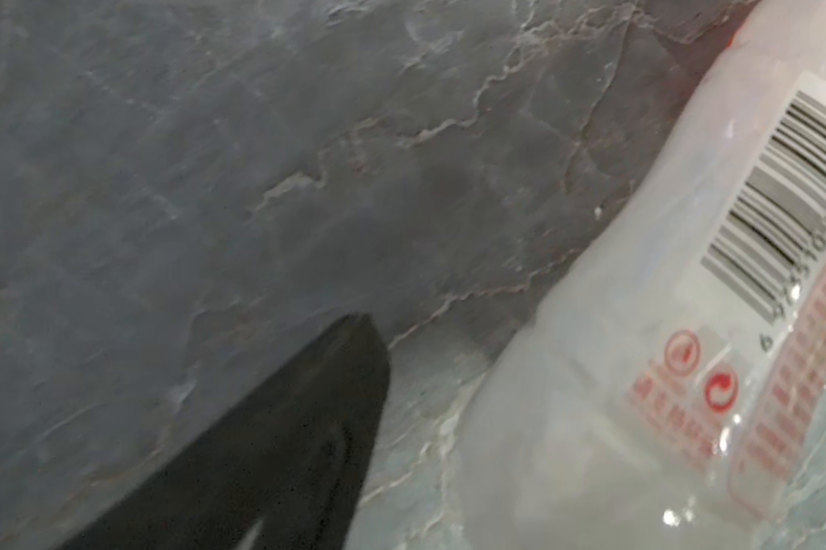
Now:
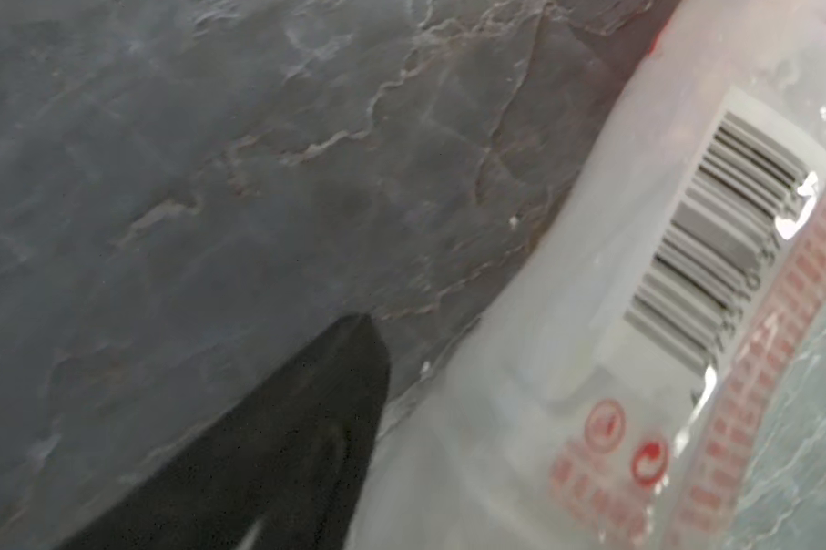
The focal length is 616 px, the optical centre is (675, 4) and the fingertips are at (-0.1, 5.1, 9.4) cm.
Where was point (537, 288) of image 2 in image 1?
[621, 240]
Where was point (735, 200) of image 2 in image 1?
[804, 168]
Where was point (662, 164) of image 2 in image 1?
[738, 136]
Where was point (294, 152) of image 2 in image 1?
[408, 135]
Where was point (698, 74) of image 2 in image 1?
[773, 62]
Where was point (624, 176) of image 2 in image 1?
[701, 148]
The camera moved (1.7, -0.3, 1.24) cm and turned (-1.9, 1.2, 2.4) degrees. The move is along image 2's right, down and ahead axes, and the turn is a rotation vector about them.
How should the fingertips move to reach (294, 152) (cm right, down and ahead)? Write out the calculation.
In image 1: (408, 135)
Lens distortion: small
With the camera's turn undone = (408, 135) rotated by (1.9, -1.2, -2.4) degrees = (400, 126)
Shift in x = 400 - 294 = 106 px
Pixels from centre = 400 - 675 = -275 px
Depth = (focal length * move right - pixels from centre * move ahead) / shift = (616 * 1.7 - (-275) * 1.24) / 106 = (1047.2 - (-341)) / 106 = 1388.2 / 106 = 13.1 cm
Right of the camera = (x - centre x) * depth / focal length = (294 - 675) * 13.1 / 616 = -8.1 cm
Down from the camera = (y - centre y) * depth / focal length = (152 - 4) * 13.1 / 616 = 3.1 cm
Offset = (right, down, depth) - fingertips = (-8.1, 3.1, 13.1) - (-0.1, 5.1, 9.4) = (-8.0, -2.0, 3.7) cm
If I closed now, would that point be between the fingertips? no
